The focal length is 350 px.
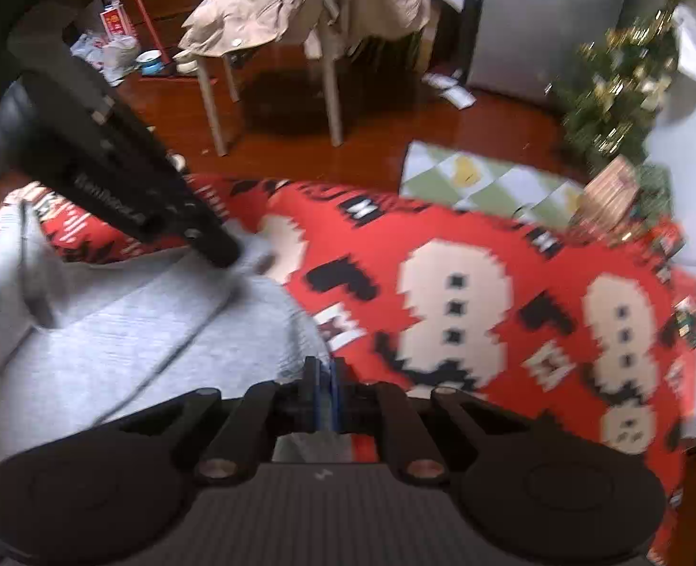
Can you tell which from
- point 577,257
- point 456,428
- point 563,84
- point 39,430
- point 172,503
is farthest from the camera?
point 563,84

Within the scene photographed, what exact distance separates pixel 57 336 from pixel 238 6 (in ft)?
2.56

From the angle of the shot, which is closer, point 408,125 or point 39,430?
point 39,430

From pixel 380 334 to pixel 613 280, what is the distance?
0.581ft

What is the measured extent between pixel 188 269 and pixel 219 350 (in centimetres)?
5.7

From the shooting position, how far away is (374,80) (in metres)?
1.21

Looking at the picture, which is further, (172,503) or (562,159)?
(562,159)

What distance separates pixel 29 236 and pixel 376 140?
0.98 metres

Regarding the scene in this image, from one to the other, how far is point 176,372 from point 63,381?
0.09 m

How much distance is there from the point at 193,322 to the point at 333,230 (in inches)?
4.09

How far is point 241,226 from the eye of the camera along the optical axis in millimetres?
228

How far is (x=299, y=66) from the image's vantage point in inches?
50.65

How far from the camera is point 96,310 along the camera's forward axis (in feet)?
0.61

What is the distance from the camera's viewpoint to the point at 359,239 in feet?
0.73

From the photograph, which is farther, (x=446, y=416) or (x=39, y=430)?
(x=39, y=430)

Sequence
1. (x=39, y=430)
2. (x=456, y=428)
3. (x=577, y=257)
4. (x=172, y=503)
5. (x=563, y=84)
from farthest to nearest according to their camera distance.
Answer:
(x=563, y=84)
(x=577, y=257)
(x=39, y=430)
(x=456, y=428)
(x=172, y=503)

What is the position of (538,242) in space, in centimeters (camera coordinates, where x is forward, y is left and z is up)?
(22.2, -13.4, 2.8)

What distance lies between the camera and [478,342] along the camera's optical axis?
187 mm

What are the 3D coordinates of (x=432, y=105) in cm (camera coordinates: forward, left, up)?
(112.9, -30.9, 62.8)

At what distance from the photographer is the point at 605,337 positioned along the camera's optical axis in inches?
7.27

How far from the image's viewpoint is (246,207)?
240 mm

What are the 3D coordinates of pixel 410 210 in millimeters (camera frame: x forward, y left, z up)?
(236, -42, 49)

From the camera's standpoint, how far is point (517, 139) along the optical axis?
3.464ft
